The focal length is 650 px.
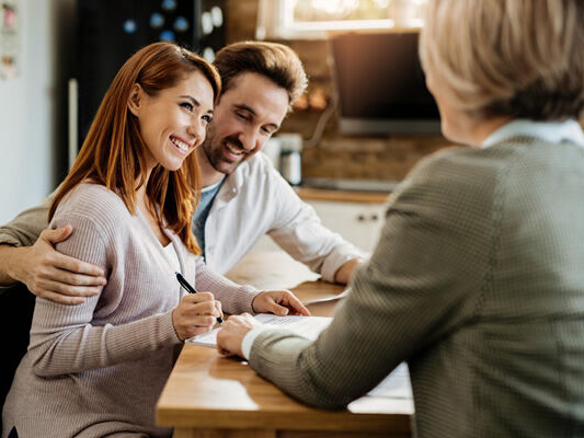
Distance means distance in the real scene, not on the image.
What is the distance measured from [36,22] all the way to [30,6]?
100 mm

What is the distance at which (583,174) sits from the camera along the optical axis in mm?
752

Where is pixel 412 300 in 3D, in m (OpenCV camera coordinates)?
(0.14, 0.09, 0.75)

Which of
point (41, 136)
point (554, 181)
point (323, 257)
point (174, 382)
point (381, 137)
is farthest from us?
point (381, 137)

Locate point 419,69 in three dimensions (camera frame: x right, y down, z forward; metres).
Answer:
(0.76, -0.89, 3.88)

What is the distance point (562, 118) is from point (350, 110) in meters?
3.33

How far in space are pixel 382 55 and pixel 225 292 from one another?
9.17ft

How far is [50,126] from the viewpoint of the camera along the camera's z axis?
357cm

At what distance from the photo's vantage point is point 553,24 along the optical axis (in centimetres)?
74

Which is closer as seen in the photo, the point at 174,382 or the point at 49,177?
the point at 174,382

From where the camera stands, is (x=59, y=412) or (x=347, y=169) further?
(x=347, y=169)

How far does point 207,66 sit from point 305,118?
9.42ft

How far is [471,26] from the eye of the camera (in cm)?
76

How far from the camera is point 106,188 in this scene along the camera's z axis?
4.02ft

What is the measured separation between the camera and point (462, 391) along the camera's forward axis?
76 cm

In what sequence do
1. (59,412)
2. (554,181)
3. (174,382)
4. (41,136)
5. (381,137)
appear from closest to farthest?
(554,181) → (174,382) → (59,412) → (41,136) → (381,137)

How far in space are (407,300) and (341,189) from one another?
125 inches

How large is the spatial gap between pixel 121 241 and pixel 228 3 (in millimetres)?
3307

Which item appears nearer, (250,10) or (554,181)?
(554,181)

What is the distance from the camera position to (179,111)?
1.34m

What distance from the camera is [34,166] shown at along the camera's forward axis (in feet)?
11.2

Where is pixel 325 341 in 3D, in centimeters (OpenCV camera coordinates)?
(4, 16, 84)

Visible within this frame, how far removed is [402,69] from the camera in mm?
3915
